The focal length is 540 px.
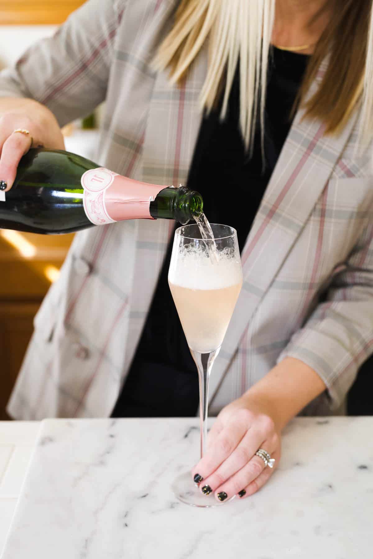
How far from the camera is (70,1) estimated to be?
188 cm

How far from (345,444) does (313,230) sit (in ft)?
1.22

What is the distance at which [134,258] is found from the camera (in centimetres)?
93

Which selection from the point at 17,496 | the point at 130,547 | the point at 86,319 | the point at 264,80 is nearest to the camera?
the point at 130,547

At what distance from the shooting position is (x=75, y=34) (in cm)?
95

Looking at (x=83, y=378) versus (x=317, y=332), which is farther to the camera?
(x=83, y=378)

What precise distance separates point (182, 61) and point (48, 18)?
49.8 inches

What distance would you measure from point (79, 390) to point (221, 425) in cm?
45

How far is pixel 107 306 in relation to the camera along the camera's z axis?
1007 millimetres

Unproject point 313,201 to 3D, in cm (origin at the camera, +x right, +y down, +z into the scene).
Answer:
(22, -13, 91)

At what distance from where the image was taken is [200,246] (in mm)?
551

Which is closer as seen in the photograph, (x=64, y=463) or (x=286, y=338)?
(x=64, y=463)

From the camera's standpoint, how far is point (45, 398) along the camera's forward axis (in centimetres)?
112

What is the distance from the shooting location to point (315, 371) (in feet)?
2.78

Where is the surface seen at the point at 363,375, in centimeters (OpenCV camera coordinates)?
(38, 20, 114)

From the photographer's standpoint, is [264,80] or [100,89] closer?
[264,80]

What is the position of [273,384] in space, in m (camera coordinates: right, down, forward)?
(0.13, 0.16, 0.80)

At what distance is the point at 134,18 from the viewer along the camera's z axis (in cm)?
91

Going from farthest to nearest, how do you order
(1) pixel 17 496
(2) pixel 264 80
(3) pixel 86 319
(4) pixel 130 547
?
(3) pixel 86 319 > (2) pixel 264 80 > (1) pixel 17 496 > (4) pixel 130 547

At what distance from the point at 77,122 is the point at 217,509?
178cm

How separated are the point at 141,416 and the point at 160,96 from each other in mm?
584

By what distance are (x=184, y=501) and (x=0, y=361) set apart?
137 centimetres

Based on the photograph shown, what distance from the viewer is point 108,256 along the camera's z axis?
1.00 meters
